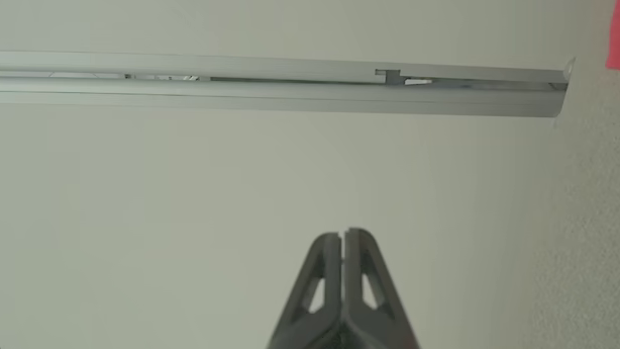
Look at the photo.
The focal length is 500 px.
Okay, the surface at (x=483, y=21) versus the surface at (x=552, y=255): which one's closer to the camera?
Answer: Pretty sure it's the surface at (x=552, y=255).
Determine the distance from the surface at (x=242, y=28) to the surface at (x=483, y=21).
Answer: Close to 323 mm.
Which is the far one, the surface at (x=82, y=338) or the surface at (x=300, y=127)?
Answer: The surface at (x=82, y=338) is more distant.
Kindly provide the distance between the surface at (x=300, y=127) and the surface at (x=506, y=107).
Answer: Roughly 301 mm in a straight line.
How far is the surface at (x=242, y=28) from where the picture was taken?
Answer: Close to 697 mm.
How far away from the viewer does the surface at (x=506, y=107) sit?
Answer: 708 mm, roughly.
